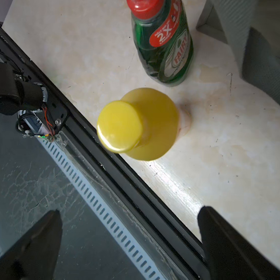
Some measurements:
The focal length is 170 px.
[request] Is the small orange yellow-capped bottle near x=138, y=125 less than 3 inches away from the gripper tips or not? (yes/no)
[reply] yes
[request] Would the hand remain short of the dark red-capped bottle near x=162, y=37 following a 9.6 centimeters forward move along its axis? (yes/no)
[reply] yes
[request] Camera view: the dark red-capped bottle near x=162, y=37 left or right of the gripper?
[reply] It's right for the dark red-capped bottle near x=162, y=37.
